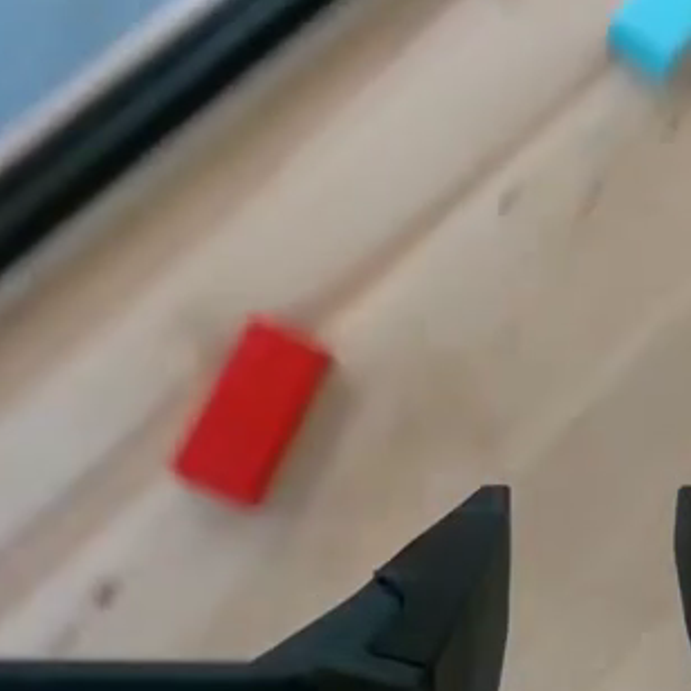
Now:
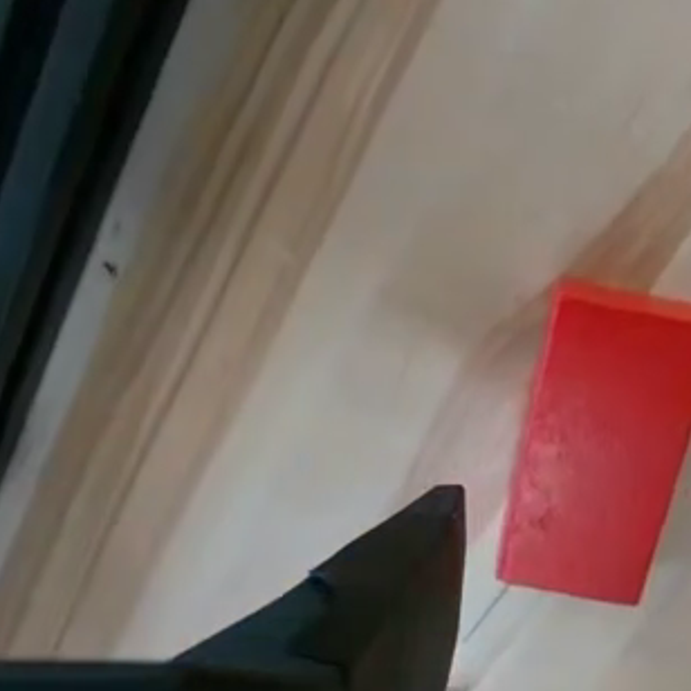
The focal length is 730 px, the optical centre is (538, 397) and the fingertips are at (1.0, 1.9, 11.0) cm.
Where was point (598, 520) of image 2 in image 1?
[245, 452]
